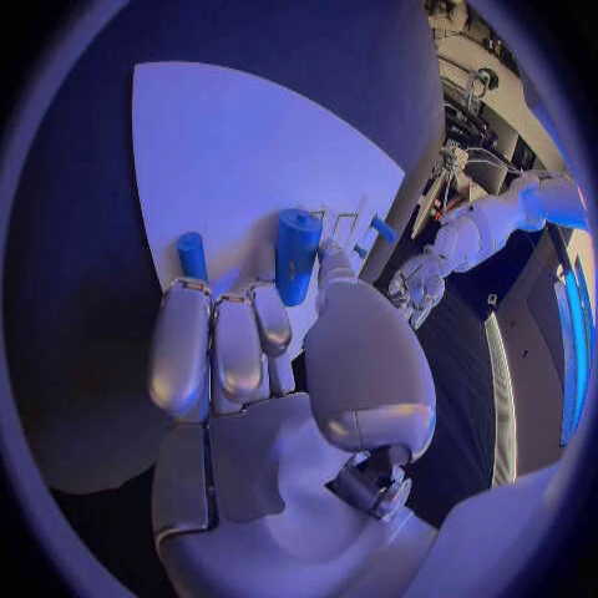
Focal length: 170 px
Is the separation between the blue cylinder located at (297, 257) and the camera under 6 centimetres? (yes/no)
no
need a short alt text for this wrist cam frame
A robot hand reaches toward blue objects on a pale surface, with another robot arm off to the right.
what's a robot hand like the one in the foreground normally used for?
It's used for grasping and handling objects.
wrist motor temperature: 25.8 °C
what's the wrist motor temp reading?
The wrist motor temperature reads 25.8 °C.
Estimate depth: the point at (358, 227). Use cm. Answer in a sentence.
The depth is 23.0 centimetres.
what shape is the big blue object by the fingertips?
a cylinder
